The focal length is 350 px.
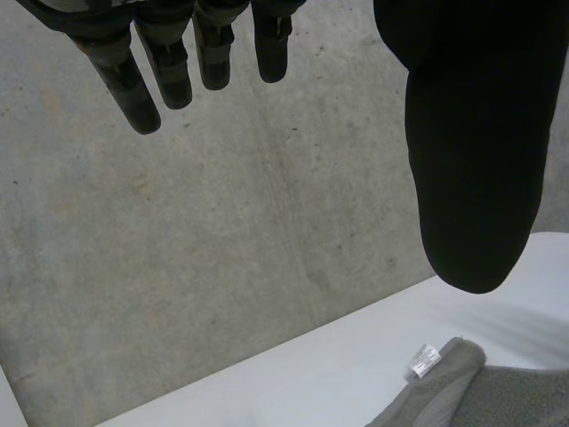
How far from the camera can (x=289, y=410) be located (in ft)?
1.788

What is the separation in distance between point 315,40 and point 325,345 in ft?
2.076

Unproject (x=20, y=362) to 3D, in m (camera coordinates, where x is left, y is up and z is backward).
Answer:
(0.475, -0.263, -0.622)

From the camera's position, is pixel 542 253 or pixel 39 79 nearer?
pixel 39 79

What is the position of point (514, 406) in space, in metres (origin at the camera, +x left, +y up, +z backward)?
(-0.264, -0.220, -0.399)

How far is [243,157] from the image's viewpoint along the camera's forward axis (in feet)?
2.332

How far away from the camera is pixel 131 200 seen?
0.657m

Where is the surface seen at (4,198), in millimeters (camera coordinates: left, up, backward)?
(488, 31, -602)

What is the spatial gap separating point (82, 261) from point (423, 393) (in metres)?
0.603

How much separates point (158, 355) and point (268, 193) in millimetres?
390

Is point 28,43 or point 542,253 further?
point 542,253

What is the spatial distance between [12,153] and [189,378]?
0.529m

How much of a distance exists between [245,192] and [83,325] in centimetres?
39.5

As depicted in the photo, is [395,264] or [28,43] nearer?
[28,43]

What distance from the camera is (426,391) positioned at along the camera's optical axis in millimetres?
444

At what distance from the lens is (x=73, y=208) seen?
0.631m

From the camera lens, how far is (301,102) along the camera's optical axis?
29.08 inches

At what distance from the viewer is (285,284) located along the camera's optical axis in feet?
2.453

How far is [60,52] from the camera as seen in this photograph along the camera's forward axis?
2.004 feet

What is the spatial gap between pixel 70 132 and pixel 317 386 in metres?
0.622

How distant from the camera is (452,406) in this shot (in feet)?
1.353
